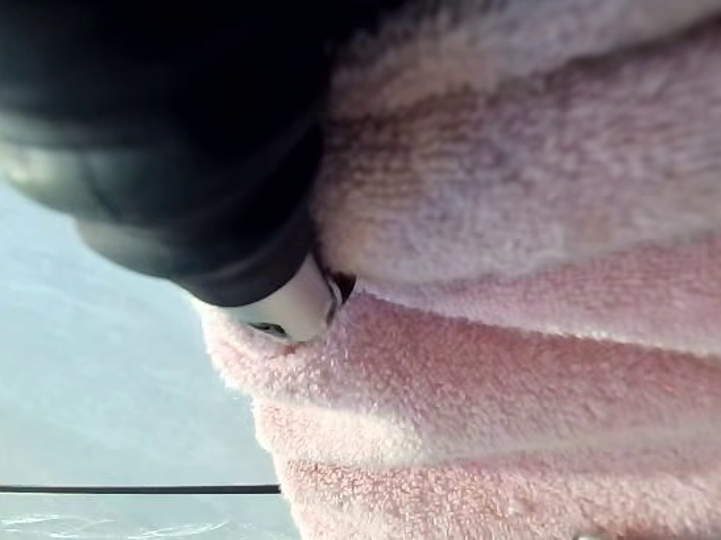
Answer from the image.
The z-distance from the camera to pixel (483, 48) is 2.6 in.
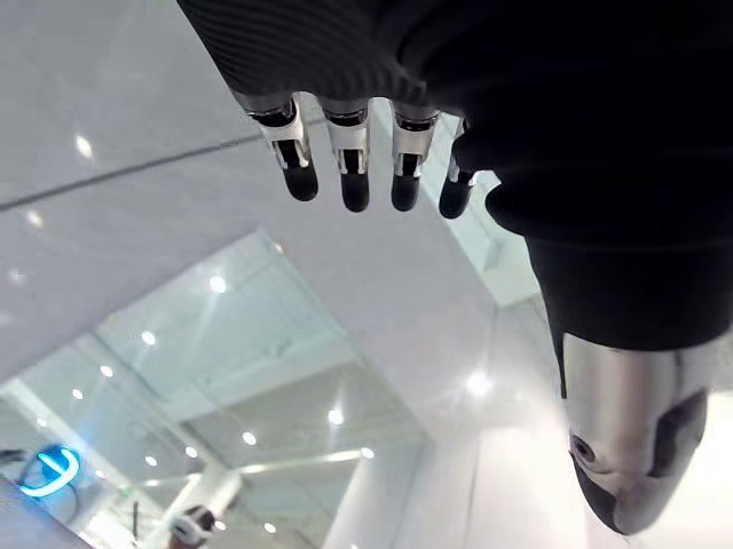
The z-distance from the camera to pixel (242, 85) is 3.1 in.
